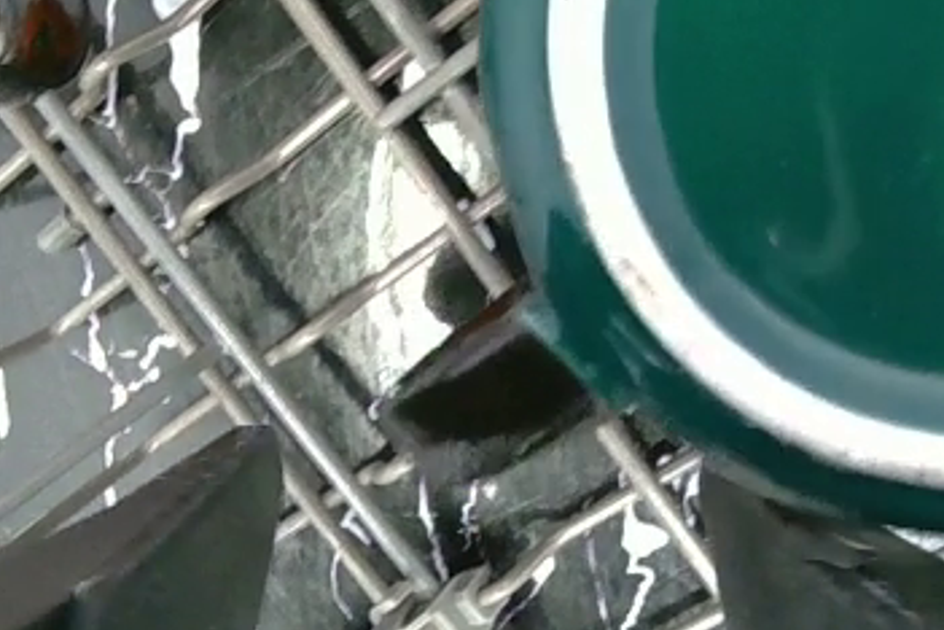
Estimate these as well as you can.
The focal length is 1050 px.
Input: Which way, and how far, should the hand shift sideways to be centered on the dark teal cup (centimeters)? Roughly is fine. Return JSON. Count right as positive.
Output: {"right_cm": 3}
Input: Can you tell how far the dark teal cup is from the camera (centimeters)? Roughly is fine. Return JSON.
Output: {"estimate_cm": 8}
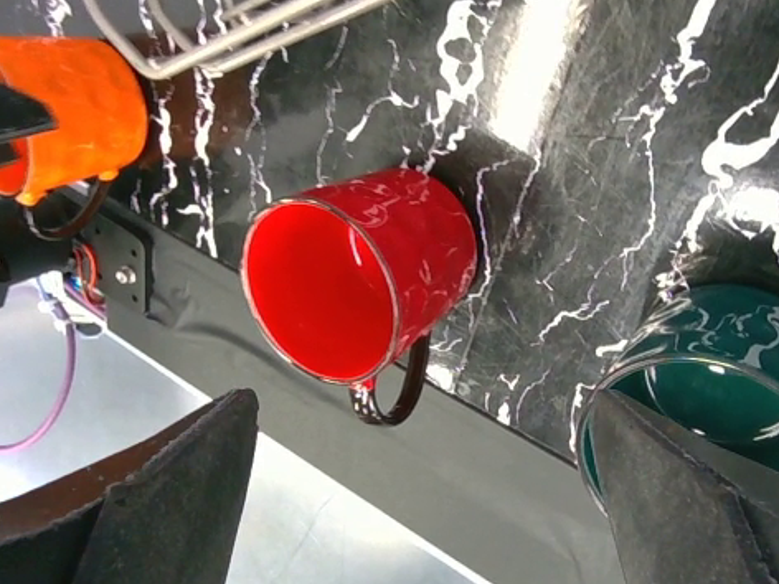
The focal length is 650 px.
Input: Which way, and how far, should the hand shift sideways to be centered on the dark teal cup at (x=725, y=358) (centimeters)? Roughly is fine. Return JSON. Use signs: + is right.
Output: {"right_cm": 10}
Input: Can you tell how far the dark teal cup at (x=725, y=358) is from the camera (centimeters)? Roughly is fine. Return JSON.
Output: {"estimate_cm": 21}
